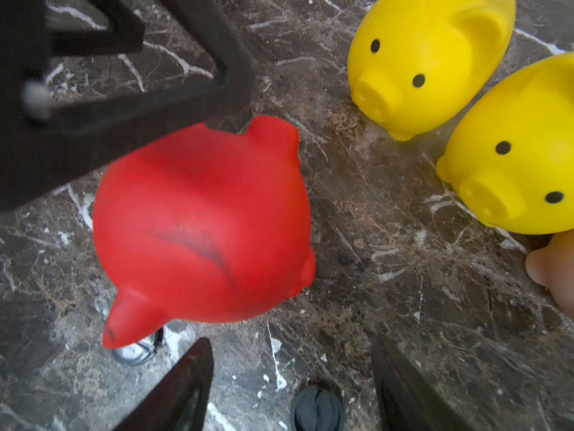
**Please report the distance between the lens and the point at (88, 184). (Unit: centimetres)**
20.8 centimetres

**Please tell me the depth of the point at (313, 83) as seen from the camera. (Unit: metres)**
0.241 metres

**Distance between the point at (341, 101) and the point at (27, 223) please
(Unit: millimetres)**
289 millimetres

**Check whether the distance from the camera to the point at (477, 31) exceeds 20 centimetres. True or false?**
False

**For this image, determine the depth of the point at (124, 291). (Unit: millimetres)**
101 millimetres

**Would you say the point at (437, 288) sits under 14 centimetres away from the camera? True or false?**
False

